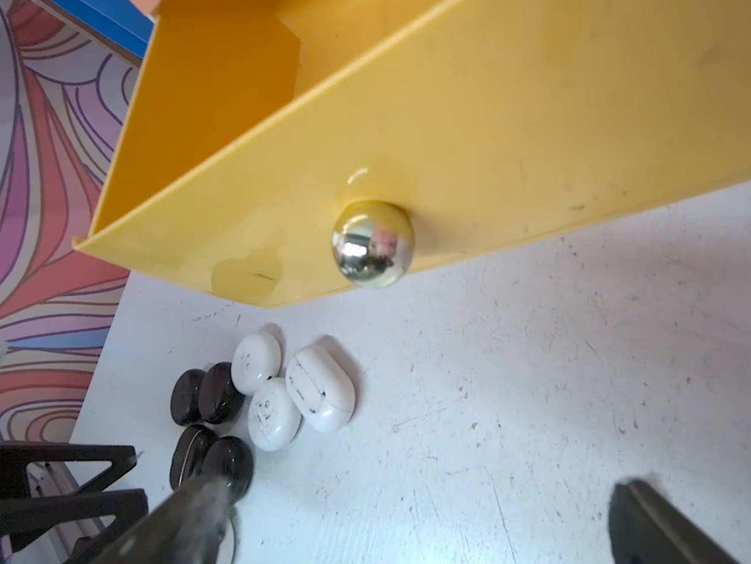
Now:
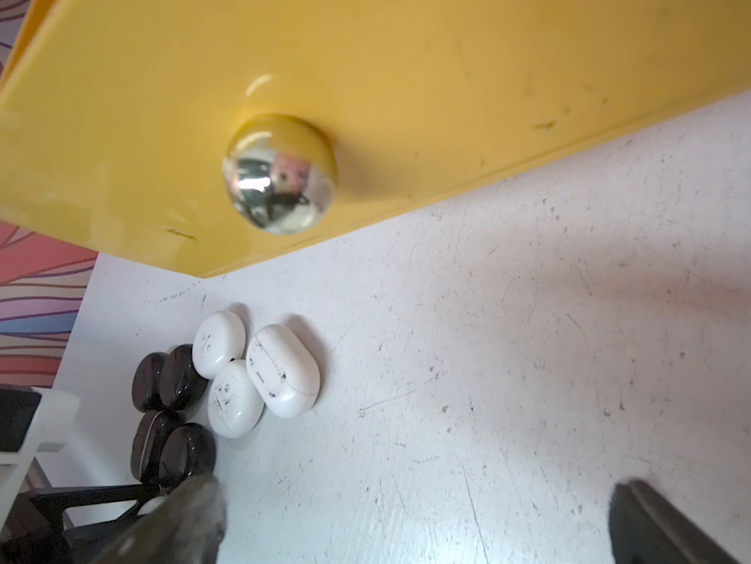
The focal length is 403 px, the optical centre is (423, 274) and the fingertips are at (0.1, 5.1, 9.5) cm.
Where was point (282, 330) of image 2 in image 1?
[319, 351]
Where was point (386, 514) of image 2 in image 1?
[420, 521]
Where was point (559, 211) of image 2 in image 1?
[576, 249]
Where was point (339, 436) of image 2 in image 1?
[374, 449]
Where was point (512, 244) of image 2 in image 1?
[533, 276]
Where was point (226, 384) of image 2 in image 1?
[266, 400]
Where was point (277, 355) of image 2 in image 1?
[317, 374]
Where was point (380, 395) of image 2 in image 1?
[412, 412]
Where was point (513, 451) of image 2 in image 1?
[538, 464]
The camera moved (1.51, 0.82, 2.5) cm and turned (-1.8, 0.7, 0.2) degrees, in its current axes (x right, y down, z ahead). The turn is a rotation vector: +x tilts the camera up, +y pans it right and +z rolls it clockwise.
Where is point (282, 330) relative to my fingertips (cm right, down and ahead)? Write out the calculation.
In image 1: (319, 351)
Lens distortion: small
Without the rotation = (319, 351) rotated by (1.8, -0.7, -0.2) degrees = (315, 339)
Parallax in x = 315 − 282 = 33 px
Pixels from centre = 315 − 423 = -108 px
Depth = (focal length × move right − pixels from centre × move ahead) / parallax = (403 × 1.51 − (-108) × 2.5) / 33 = (608.53 − (-270)) / 33 = 878.53 / 33 = 26.6 cm
Right of the camera ≈ -9.3 cm
Down from the camera ≈ 3.4 cm
Offset = (right, down, depth) − fingertips = (-9.3, 3.4, 26.6) − (0.1, 5.1, 9.5) = (-9.4, -1.7, 17.1) cm
Between the fingers? no
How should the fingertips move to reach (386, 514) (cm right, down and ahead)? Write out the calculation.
In image 1: (420, 521)
Lens distortion: small
Without the rotation = (420, 521) rotated by (1.8, -0.7, -0.2) degrees = (416, 504)
Parallax in x = 416 − 386 = 30 px
Pixels from centre = 416 − 423 = -7 px
Depth = (focal length × move right − pixels from centre × move ahead) / parallax = (403 × 1.51 − (-7) × 2.5) / 30 = (608.53 − (-17.5)) / 30 = 626.03 / 30 = 20.9 cm
Right of the camera ≈ -1.9 cm
Down from the camera ≈ 11.6 cm
Offset = (right, down, depth) − fingertips = (-1.9, 11.6, 20.9) − (0.1, 5.1, 9.5) = (-2.0, 6.5, 11.4) cm
Between the fingers? no
